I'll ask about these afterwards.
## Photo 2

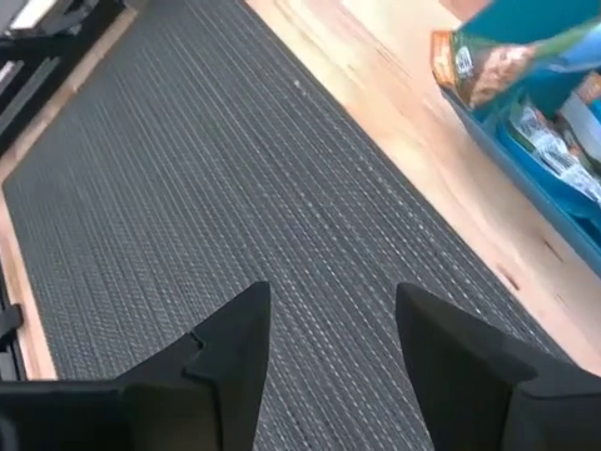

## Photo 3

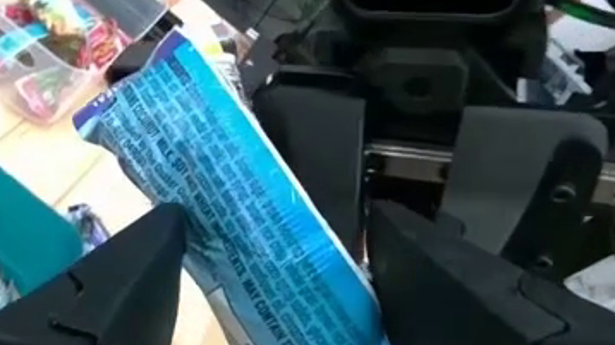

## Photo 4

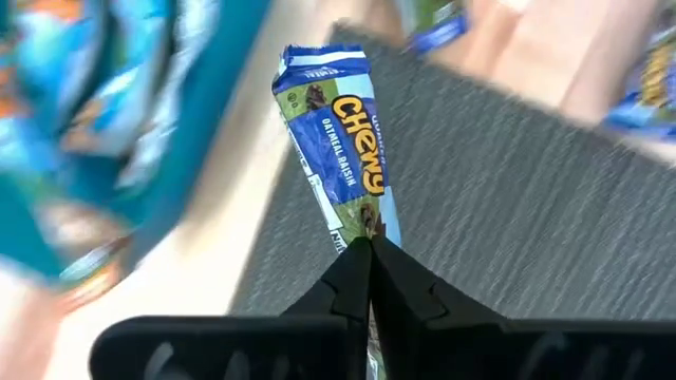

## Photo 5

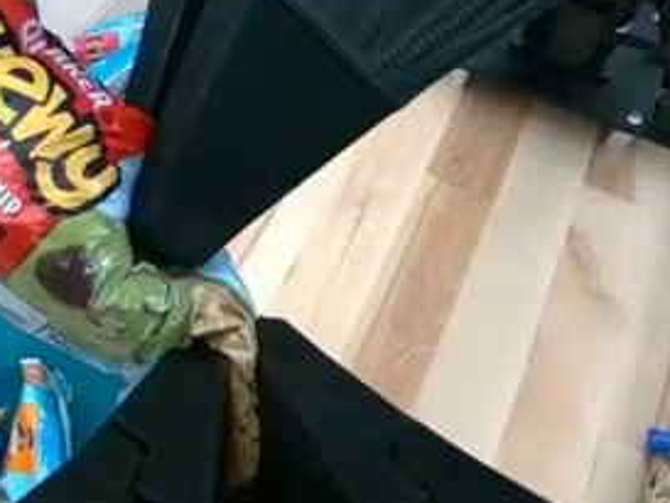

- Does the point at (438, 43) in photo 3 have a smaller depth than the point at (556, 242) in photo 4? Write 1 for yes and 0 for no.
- 1
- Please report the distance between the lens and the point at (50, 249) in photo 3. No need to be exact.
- 14 inches
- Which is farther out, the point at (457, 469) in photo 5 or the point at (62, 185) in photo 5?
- The point at (62, 185) in photo 5
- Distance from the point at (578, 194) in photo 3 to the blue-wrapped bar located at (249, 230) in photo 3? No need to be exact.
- 3 inches
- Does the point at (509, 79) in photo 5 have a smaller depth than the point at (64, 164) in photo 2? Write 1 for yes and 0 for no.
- 0
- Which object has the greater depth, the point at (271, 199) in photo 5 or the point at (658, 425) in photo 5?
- The point at (658, 425) in photo 5
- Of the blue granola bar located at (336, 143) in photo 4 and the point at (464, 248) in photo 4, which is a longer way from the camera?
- The point at (464, 248) in photo 4
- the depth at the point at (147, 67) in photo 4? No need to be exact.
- 7 inches
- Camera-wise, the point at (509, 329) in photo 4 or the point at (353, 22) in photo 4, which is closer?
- The point at (509, 329) in photo 4
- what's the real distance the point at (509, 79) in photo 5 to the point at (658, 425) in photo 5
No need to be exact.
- 9 inches
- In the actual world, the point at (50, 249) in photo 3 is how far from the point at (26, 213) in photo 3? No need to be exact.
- 1 inch
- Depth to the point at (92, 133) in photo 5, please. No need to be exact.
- 4 inches
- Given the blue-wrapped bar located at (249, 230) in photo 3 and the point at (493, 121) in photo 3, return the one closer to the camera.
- The blue-wrapped bar located at (249, 230) in photo 3
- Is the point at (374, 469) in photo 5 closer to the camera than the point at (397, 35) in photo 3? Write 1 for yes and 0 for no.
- 1
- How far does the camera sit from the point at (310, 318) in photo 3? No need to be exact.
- 4 inches
